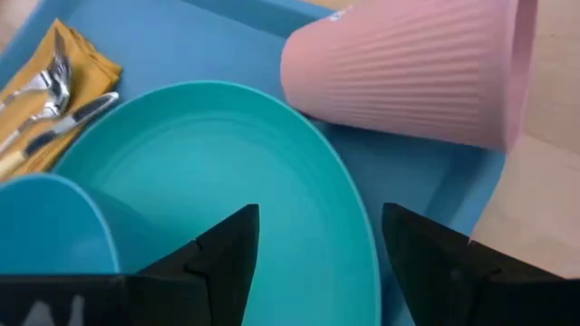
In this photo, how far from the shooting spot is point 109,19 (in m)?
0.303

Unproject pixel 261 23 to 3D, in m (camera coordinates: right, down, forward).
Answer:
(-0.024, -0.115, 0.235)

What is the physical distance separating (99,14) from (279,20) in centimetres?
21.9

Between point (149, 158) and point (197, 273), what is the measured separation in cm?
19.8

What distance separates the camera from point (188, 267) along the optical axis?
0.061m

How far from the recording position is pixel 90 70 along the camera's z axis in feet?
0.882

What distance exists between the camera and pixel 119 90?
0.890 ft

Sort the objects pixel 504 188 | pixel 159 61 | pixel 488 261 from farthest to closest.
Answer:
pixel 159 61 > pixel 504 188 > pixel 488 261

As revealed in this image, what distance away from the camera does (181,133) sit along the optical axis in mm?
226

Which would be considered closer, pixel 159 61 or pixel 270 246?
pixel 270 246

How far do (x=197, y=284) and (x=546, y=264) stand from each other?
0.174 m

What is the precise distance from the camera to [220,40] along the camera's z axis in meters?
0.250

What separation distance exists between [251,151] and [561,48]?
0.199 metres

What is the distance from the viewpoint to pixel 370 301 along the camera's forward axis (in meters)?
0.151

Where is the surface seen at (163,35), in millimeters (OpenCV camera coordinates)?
(-120, -121, 273)

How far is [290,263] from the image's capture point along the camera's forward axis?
18.1cm

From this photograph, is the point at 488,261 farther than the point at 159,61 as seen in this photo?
No

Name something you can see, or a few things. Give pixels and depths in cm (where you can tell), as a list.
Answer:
- ribbed pink cup (408,72)
- turquoise plate (272,163): 20.0 cm
